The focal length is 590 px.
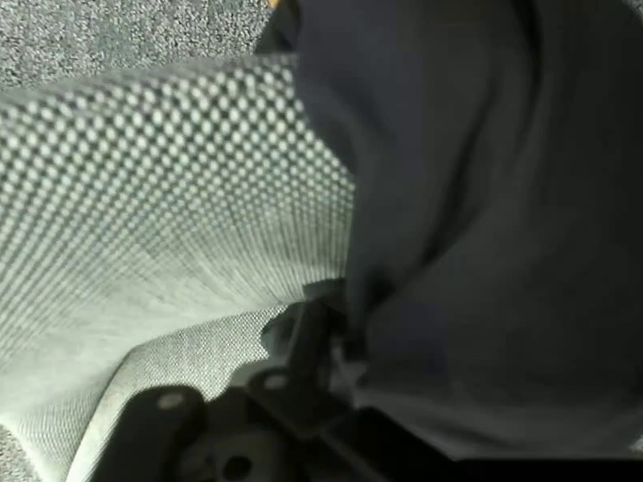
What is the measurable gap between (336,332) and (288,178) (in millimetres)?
46

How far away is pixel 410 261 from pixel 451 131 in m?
0.03

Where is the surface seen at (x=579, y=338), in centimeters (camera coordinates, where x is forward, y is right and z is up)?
(11.0, 5.0, -1.9)

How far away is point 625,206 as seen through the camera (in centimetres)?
9.4

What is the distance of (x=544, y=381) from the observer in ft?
0.38

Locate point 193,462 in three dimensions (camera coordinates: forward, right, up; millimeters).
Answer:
(102, -21, -38)

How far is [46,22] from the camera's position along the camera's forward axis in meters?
0.94

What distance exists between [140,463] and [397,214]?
0.186 ft

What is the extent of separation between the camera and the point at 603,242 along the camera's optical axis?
96 millimetres

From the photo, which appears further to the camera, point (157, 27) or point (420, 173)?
point (157, 27)

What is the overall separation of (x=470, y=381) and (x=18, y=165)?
0.09m

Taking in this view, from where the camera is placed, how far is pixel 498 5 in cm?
8.3

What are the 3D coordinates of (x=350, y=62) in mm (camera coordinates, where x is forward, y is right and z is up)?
(92, 5, 28)

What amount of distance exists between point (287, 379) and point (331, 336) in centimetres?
2.9

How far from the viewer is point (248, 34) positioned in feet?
3.00

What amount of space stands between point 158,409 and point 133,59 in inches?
36.63

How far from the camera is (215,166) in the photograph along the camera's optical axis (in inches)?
4.38

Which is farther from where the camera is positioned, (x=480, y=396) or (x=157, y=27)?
(x=157, y=27)

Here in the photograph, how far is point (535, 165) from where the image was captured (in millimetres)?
88

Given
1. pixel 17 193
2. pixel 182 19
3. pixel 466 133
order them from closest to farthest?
1. pixel 466 133
2. pixel 17 193
3. pixel 182 19

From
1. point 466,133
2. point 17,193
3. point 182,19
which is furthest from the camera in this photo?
point 182,19

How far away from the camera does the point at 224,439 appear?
11.1 centimetres
